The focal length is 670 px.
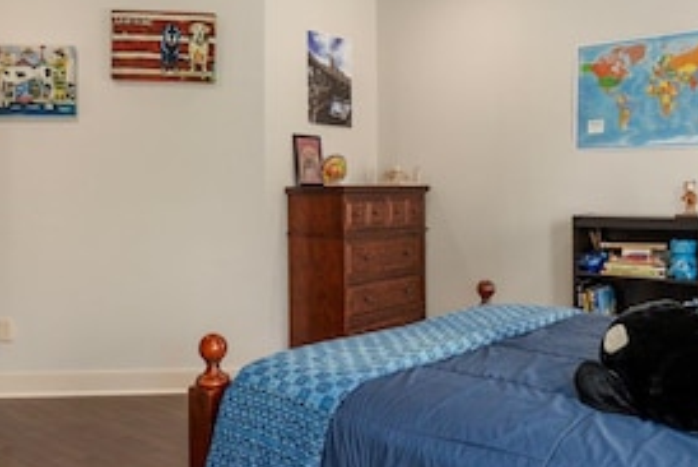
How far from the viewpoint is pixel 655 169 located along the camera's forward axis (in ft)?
12.4

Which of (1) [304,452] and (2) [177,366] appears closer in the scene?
(1) [304,452]

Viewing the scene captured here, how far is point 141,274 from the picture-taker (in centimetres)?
402

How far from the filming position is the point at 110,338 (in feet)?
13.1

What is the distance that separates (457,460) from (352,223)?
2.65 metres

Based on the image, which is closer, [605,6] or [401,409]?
[401,409]

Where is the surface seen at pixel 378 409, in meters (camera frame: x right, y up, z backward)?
(0.06, -0.41, -1.60)

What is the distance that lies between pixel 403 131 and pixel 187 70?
1.62 meters

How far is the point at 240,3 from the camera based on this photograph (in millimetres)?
4017

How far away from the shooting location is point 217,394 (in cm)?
182

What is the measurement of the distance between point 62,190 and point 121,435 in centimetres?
152

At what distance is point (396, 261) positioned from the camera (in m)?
4.43

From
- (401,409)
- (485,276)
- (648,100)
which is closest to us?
(401,409)

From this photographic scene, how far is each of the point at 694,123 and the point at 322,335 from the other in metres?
2.40

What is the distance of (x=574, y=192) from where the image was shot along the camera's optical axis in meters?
4.09

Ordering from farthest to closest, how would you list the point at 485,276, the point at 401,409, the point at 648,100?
the point at 485,276, the point at 648,100, the point at 401,409

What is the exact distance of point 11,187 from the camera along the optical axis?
3.88 meters

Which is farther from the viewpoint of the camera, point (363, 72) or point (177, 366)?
point (363, 72)

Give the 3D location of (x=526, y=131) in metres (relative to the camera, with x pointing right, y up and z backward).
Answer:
(1.10, 0.65, -4.26)

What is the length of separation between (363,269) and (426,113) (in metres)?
1.27

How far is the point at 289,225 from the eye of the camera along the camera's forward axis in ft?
14.0

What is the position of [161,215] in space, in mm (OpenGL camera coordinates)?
(-1146, 114, -4029)

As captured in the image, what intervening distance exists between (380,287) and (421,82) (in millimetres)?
1480
